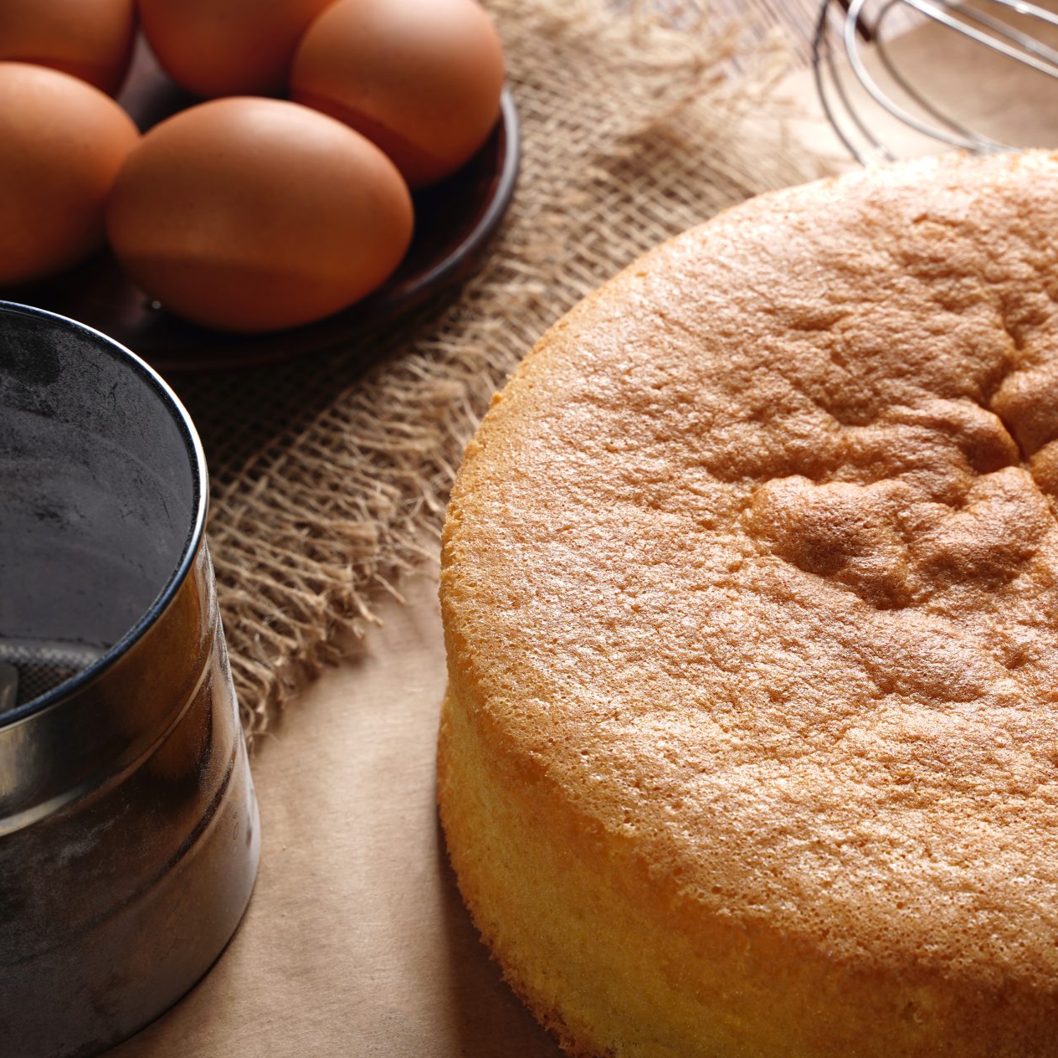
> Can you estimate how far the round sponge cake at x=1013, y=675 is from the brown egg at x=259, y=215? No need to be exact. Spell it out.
eight inches
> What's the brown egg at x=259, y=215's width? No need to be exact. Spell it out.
two inches
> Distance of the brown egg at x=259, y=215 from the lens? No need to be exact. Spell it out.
twenty-three inches
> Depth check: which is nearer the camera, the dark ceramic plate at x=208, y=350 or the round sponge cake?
the round sponge cake
